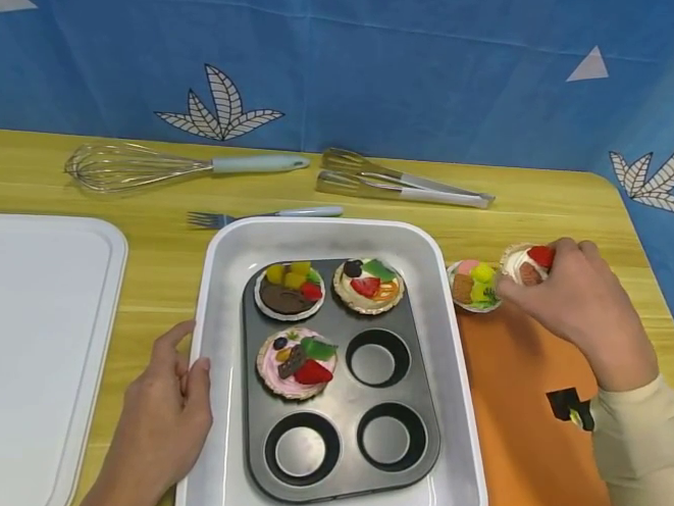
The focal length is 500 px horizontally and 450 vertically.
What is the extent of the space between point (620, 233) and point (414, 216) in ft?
0.97

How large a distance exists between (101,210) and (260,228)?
0.644ft

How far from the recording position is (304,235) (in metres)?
0.58

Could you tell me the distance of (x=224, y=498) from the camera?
45.6 centimetres

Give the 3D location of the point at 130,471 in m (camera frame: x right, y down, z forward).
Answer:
(-0.148, 0.174, 0.378)

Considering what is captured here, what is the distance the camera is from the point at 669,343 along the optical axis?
598 millimetres

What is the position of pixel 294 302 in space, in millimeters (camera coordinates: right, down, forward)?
(-42, 55, 506)

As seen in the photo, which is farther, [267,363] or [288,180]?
[288,180]

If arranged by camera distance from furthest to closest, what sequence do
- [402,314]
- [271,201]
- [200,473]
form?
1. [271,201]
2. [402,314]
3. [200,473]

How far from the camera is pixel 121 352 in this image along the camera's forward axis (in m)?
0.51

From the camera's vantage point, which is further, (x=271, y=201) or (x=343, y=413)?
(x=271, y=201)

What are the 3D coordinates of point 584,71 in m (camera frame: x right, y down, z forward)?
(0.295, -0.240, 0.559)

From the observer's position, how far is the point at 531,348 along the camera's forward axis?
0.57 m

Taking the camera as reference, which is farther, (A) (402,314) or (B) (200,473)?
(A) (402,314)

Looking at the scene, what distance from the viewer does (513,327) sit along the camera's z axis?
1.896 ft

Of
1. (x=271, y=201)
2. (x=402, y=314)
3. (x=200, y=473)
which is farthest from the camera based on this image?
(x=271, y=201)

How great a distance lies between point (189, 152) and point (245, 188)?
9.2 cm

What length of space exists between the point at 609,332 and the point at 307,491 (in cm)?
30.0

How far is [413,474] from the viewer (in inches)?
18.54

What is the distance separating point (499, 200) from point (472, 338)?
230 mm

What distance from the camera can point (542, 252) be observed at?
18.22 inches

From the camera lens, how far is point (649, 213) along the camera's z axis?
703 millimetres

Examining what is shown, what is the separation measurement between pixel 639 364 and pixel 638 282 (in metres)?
0.34
